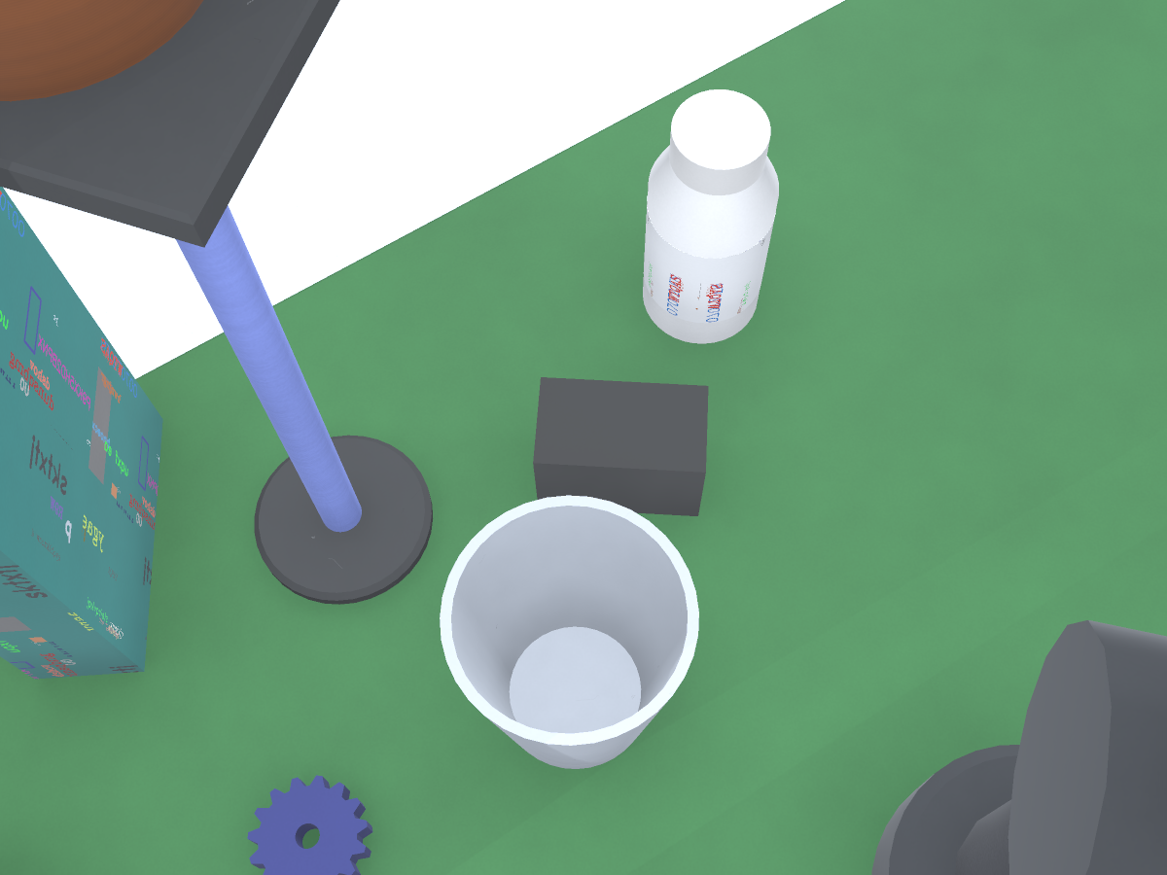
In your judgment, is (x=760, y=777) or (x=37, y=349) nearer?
(x=37, y=349)

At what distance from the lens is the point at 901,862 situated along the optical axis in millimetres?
371

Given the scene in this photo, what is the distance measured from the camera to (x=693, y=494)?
434mm

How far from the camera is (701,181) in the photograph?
0.40 metres

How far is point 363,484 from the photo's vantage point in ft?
1.48

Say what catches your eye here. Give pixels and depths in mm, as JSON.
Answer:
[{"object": "cup", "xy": [570, 626], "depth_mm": 431}, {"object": "bottle", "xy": [709, 218], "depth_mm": 414}]

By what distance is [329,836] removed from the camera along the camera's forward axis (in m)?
0.40

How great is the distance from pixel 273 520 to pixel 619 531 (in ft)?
0.45

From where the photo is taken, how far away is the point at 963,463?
0.46 metres

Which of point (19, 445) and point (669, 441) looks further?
point (669, 441)

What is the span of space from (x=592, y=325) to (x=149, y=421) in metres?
0.16

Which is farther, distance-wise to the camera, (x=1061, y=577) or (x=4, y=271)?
(x=1061, y=577)

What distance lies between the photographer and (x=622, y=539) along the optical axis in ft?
1.22

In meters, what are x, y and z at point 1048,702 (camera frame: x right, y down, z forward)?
(0.095, 0.054, 0.273)

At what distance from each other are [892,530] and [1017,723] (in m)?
0.07

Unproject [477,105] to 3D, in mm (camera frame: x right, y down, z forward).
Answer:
(-111, -346, 1392)

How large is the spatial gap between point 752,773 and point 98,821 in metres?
0.20

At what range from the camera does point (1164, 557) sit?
44.3cm
